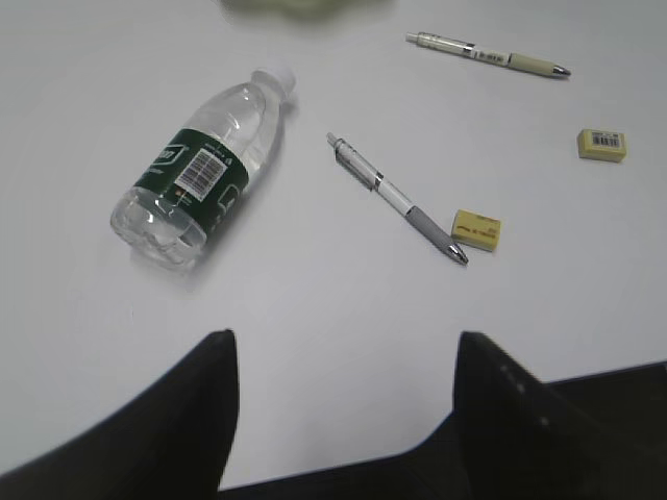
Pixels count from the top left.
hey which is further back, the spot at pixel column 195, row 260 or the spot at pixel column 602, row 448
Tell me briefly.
The spot at pixel column 195, row 260, by depth.
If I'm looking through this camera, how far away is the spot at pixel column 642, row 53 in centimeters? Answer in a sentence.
The spot at pixel column 642, row 53 sits about 47.1 centimeters away.
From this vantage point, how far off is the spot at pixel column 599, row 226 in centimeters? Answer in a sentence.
It's about 38.4 centimeters away.
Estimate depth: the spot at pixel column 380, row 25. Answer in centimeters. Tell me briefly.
48.0 centimeters or so.
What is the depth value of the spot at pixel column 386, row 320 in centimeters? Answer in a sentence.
I'd estimate 34.5 centimeters.
